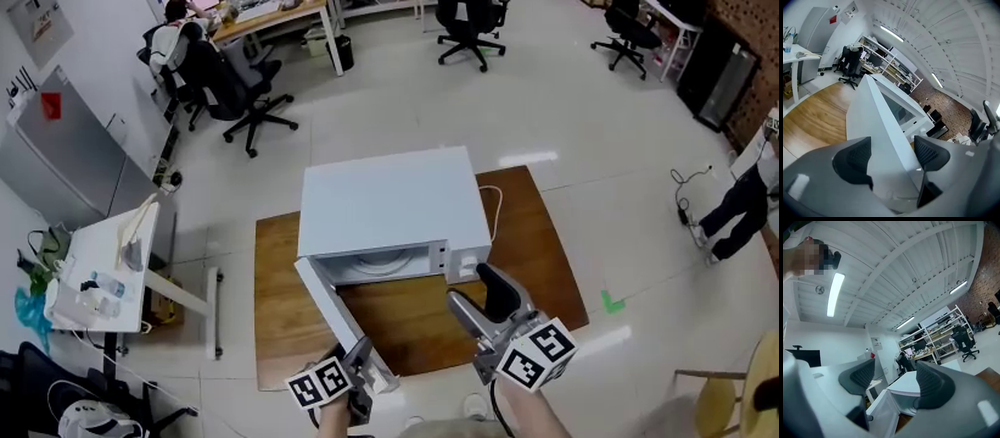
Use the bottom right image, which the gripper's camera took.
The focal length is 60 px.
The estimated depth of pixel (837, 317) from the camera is 2.13 meters.
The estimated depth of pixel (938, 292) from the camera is 2.54 meters.
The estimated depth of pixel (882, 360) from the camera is 2.75 meters.
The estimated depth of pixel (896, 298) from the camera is 2.39 meters.
